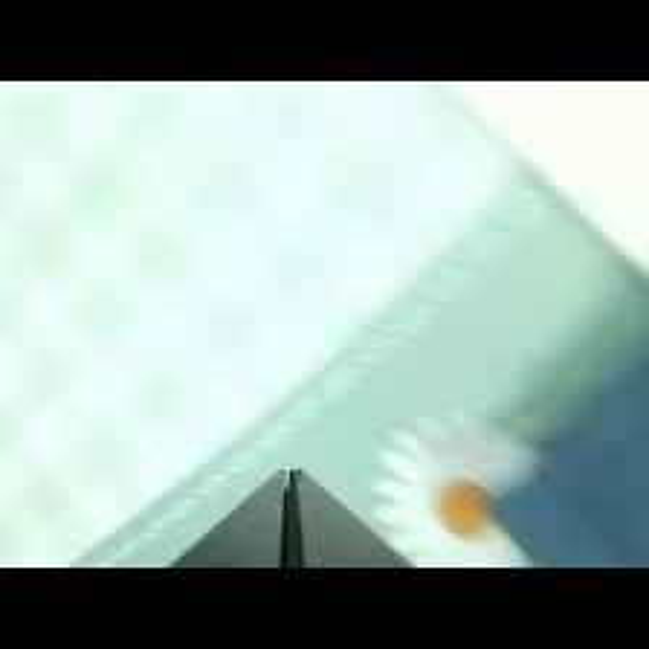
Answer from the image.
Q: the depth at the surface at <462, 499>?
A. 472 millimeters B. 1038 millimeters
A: A.
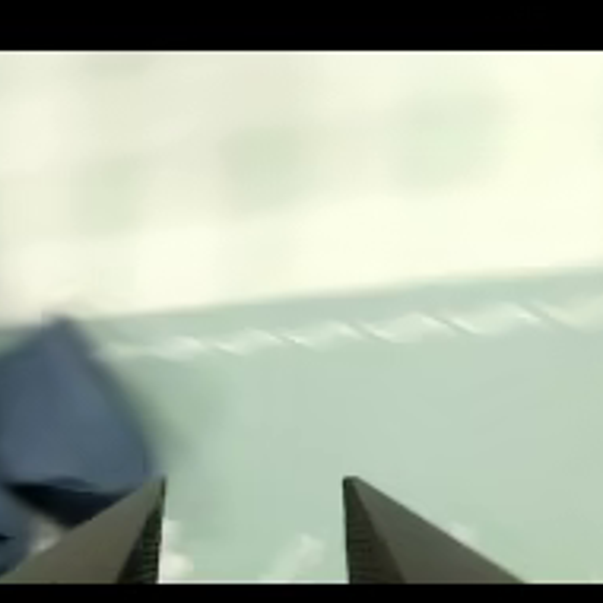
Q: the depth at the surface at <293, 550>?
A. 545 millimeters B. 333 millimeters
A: B.
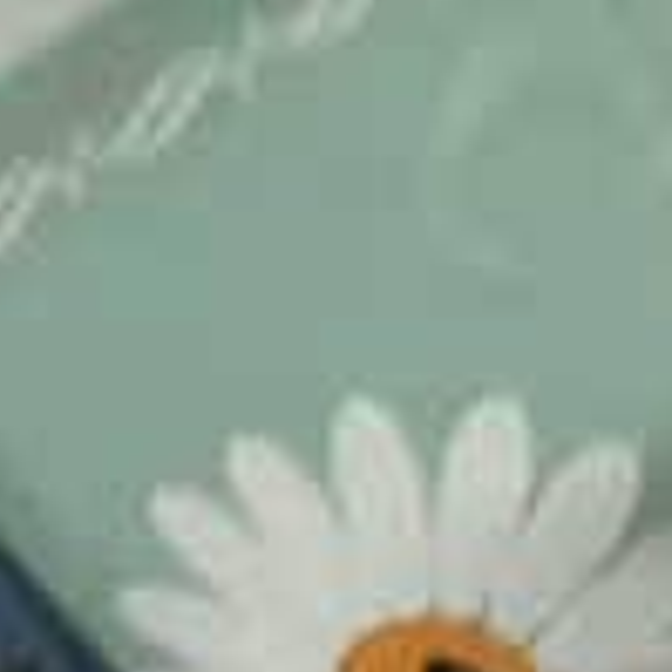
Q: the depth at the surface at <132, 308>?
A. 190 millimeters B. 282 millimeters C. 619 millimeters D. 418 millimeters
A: B.
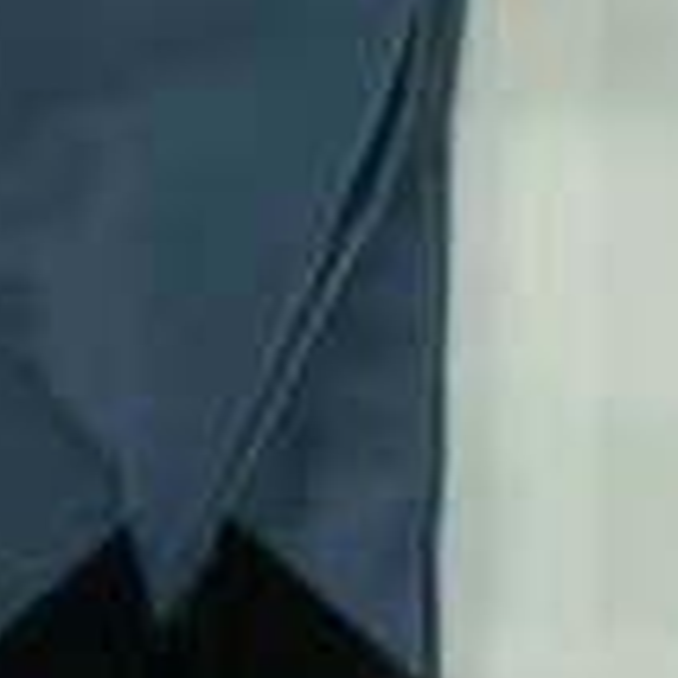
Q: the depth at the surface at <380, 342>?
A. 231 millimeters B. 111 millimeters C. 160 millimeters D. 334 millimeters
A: A.
